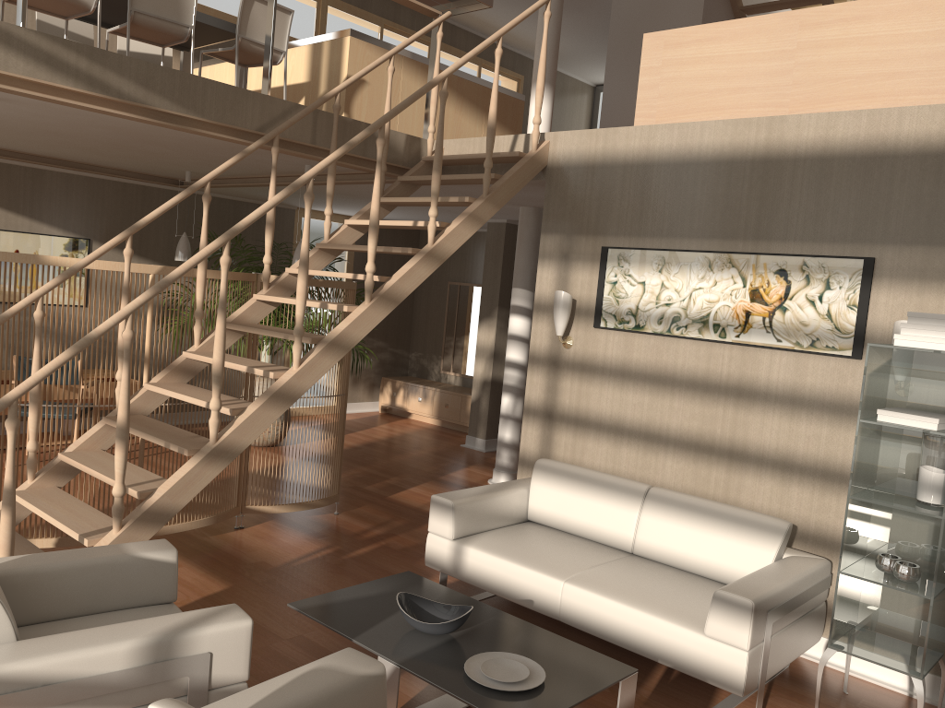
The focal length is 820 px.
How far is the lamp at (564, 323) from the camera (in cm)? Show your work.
Edges: (566, 292), (563, 347)
Actual size ≈ 33.8 cm
Size in the image = √((566 - 563)² + (347 - 292)²) = 55 px
Depth = focal length · actual size / size in the image = 820 · 33.8 / 55 = 503.9 cm
